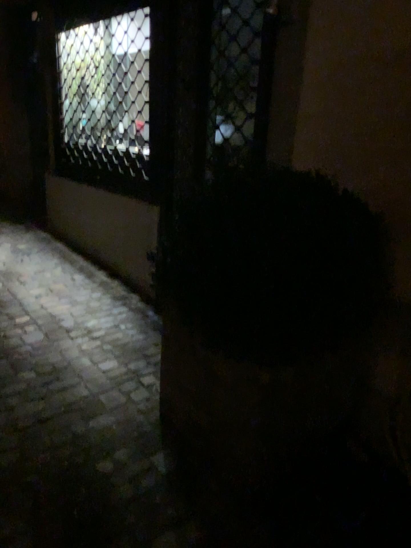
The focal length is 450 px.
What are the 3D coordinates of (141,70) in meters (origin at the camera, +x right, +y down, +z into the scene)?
(-0.40, -1.23, 2.82)

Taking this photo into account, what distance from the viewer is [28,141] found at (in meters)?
4.25

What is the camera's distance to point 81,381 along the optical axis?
217 centimetres

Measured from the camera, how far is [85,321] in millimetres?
2748

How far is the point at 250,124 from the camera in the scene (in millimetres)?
2160

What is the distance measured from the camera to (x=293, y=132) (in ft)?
6.66

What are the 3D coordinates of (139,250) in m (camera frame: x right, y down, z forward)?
(-0.46, -0.12, 3.17)

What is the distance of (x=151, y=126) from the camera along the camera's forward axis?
281 cm

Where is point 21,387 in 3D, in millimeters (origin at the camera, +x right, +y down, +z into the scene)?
(-853, 556, 2100)

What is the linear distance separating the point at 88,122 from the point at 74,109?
21 cm

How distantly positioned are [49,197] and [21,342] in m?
2.30

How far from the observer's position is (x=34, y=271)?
3.33 metres

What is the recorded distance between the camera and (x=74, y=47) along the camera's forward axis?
3.53 meters

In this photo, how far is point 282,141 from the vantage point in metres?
2.08

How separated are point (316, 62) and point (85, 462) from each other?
1.84 metres

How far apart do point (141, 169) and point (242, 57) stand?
1127 mm

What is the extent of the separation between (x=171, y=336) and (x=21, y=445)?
736mm

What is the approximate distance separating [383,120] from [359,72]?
0.69 ft
